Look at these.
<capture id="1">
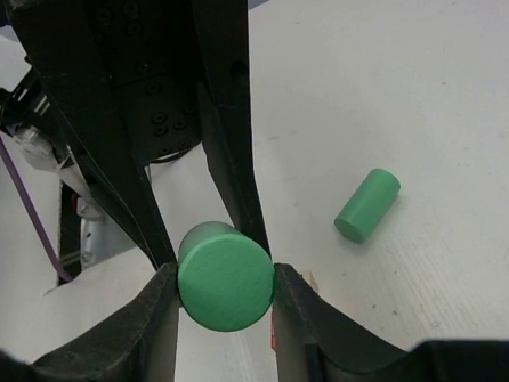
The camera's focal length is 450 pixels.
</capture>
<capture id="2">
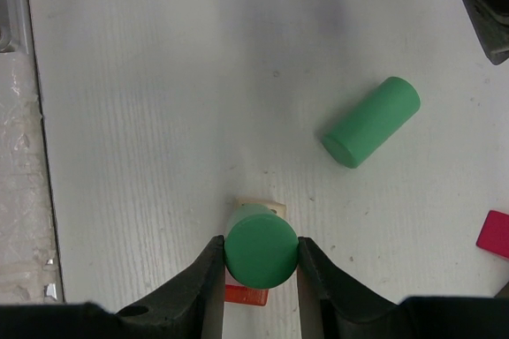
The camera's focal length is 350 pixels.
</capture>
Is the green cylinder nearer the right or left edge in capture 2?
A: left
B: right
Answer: B
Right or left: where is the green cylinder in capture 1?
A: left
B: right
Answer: B
